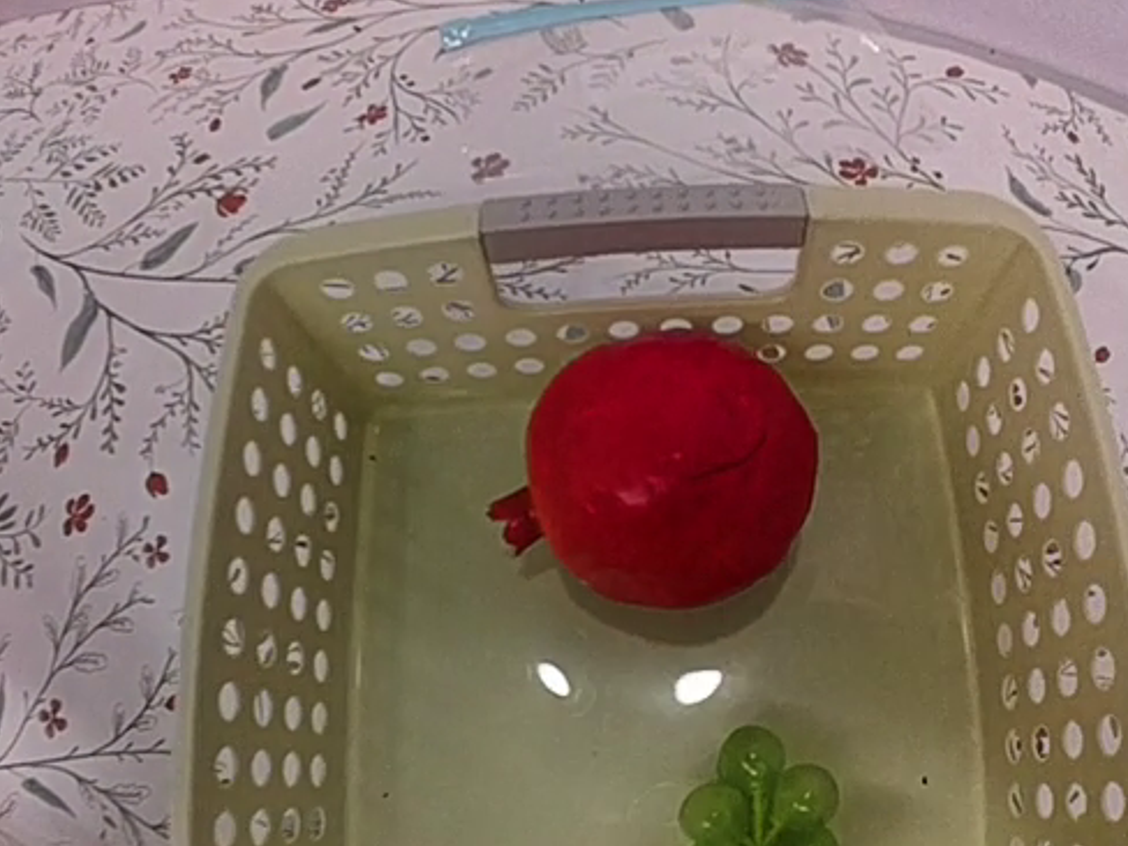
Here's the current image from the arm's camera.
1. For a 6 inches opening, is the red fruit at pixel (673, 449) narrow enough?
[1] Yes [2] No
1
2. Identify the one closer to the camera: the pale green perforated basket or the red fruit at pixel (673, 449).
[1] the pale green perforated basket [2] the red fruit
2
